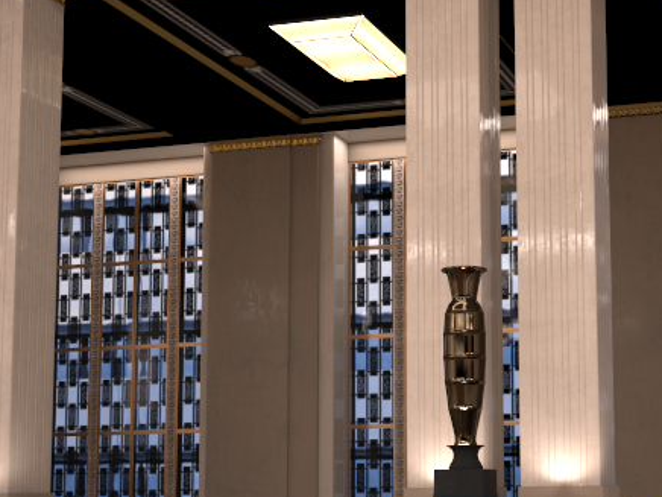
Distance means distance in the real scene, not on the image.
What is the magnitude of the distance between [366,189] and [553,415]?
31.2 ft

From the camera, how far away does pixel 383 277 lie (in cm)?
2006

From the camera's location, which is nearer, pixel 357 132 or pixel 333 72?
pixel 333 72

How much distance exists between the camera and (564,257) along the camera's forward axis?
1149 cm

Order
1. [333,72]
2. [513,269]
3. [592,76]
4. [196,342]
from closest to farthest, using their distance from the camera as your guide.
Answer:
[592,76]
[333,72]
[513,269]
[196,342]

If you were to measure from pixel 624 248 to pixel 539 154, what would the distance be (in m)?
6.72

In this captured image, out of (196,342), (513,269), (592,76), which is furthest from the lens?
(196,342)

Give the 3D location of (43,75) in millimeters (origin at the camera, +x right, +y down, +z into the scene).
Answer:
(-2910, -1756, 14337)

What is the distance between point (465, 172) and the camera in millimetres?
11976

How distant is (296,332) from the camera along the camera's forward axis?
19768 mm

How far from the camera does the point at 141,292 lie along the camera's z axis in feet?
70.9

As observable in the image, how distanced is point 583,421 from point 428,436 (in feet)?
4.59

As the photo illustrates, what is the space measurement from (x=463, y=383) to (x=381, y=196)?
10.3 metres

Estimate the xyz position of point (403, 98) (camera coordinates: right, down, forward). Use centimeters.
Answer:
(102, -209, 1881)

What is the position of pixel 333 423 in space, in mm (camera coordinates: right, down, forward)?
(35, 2522, 19352)

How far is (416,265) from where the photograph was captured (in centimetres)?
1201

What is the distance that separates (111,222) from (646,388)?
30.0 ft

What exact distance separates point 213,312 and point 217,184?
1939 millimetres

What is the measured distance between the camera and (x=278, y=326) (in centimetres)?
1986

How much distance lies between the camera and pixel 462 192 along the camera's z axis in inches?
471

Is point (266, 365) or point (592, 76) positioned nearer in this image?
point (592, 76)

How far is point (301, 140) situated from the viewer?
20.3m

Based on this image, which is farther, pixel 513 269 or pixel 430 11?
pixel 513 269
